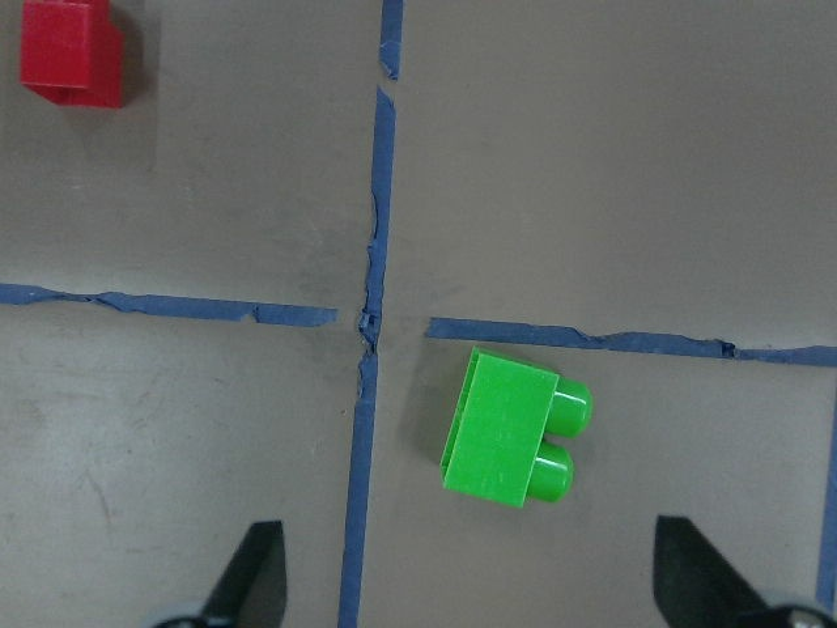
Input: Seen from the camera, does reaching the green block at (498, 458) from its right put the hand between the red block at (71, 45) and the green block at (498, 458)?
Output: no
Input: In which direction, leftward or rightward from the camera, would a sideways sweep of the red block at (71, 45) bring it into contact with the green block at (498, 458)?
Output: rightward
